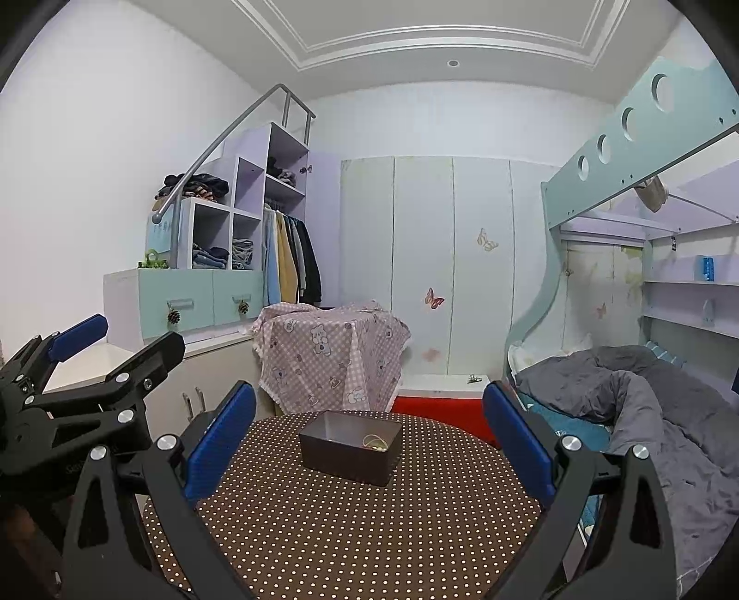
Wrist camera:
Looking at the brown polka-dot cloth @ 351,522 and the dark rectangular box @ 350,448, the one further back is the dark rectangular box.
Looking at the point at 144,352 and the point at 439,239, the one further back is the point at 439,239.
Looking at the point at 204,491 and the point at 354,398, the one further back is the point at 354,398.
